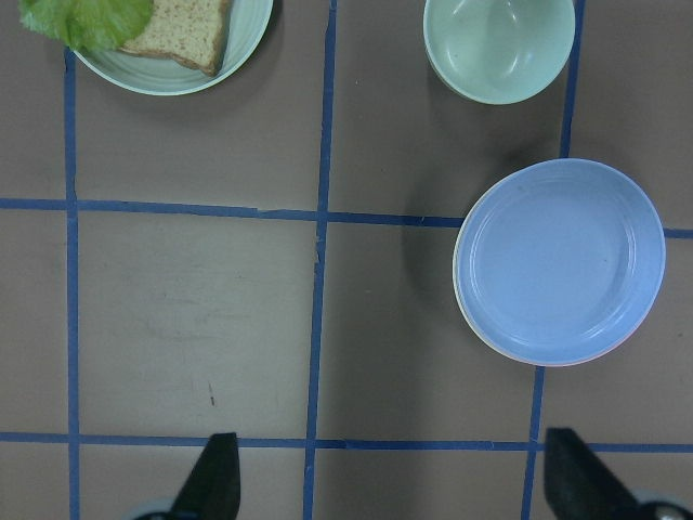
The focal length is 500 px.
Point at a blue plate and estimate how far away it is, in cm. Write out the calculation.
Position in the image: (559, 259)
Edge pixels: (454, 262), (664, 262)
Span in pixels = 664 − 454 = 210 px
Physical span ≈ 20.9 cm
Distance = focal length × physical span / span in pixels = 500 × 20.9 / 210 = 49.8 cm
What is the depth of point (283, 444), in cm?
53.5
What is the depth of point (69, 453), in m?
0.52
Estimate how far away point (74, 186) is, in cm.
48.8
